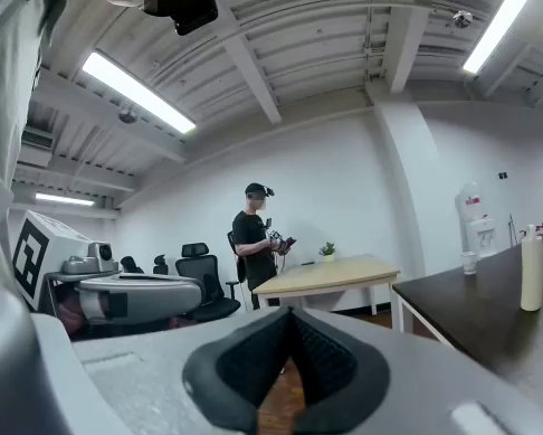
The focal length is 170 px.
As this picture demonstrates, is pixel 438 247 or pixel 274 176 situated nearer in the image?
pixel 438 247

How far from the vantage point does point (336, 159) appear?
1.892 metres

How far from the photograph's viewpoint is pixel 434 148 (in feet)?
4.236

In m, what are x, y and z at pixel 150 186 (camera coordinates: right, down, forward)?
(-2.302, -0.612, 2.901)

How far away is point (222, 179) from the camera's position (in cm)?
239.6

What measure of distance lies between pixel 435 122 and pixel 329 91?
1.466m

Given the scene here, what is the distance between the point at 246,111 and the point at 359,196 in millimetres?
1866

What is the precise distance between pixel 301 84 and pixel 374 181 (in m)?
1.481

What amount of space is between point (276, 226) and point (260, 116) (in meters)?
1.536

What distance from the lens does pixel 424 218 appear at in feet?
4.245

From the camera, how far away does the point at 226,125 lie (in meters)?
2.393

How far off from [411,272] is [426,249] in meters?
0.375

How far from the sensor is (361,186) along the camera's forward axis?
176.9 centimetres

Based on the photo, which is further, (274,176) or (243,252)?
(274,176)

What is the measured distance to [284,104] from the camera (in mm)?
2108

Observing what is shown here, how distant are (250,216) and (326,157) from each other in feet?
3.862

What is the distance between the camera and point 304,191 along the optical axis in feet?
6.539

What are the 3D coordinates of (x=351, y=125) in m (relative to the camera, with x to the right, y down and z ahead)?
(0.973, -1.174, 1.858)

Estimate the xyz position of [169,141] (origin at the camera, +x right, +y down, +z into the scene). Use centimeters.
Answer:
(-155.1, -115.0, 230.2)

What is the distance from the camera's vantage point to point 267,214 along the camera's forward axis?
2127mm
